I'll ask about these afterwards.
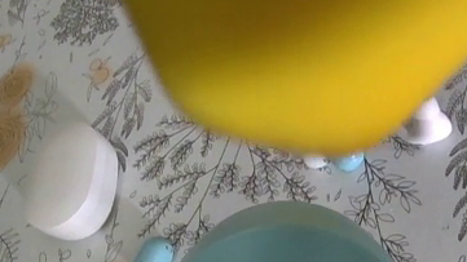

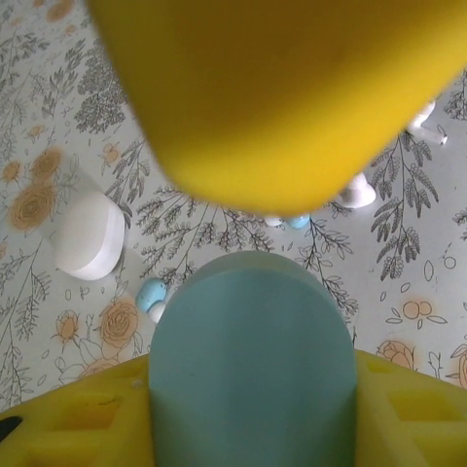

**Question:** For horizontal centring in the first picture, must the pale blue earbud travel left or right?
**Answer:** Right

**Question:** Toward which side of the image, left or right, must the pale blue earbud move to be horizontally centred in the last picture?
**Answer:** Right

